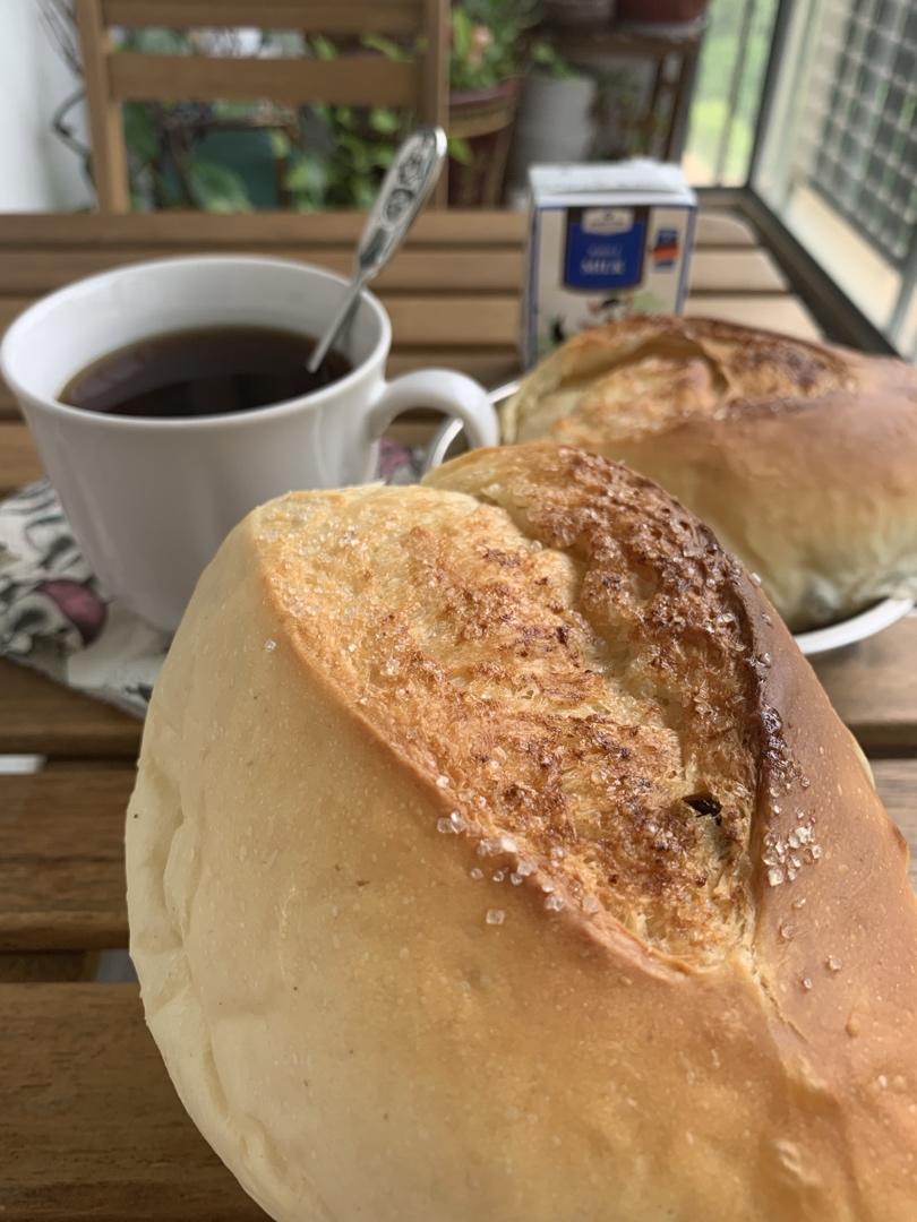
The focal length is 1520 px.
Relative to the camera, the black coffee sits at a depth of 42.3 centimetres.
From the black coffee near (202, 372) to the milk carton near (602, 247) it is 13.8 centimetres.
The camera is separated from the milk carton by 47.9 centimetres.
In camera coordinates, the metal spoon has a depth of 44.8 centimetres.
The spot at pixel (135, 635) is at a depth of 41.3 centimetres.
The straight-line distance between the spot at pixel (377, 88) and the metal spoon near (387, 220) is 23.9 centimetres.
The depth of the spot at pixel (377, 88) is 65.9 centimetres.
